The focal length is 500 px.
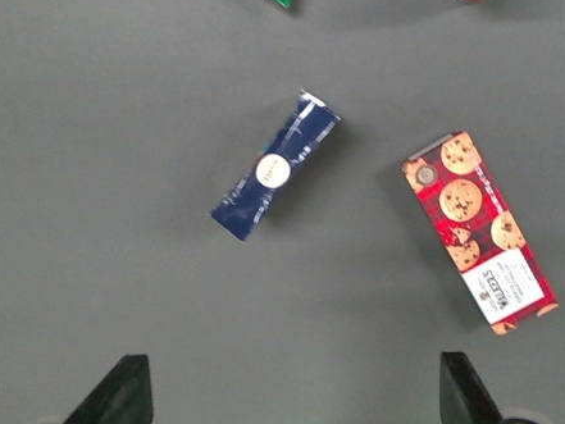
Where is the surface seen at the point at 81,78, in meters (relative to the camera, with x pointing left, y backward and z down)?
(0.226, -0.578, -0.151)

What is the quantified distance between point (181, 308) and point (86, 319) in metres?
0.121

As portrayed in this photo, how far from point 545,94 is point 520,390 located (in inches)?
14.83

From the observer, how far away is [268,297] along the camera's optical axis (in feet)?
2.061

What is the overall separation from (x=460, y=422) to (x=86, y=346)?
2.049 ft

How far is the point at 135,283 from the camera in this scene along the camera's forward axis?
24.99 inches

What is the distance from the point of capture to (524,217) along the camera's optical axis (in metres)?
0.569

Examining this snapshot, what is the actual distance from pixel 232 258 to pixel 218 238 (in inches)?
1.16

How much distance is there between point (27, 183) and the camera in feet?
2.008

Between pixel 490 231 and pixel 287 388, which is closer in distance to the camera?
pixel 490 231

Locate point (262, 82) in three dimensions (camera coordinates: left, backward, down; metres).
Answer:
(0.022, -0.562, -0.147)

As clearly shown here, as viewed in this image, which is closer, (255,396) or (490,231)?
(490,231)

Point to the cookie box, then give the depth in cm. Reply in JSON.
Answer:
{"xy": [479, 229], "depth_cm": 50.5}

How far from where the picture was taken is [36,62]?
57.6 centimetres

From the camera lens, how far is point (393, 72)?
54.6 cm

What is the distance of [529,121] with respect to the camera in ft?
1.779

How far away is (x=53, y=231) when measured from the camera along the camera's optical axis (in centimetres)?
62.4
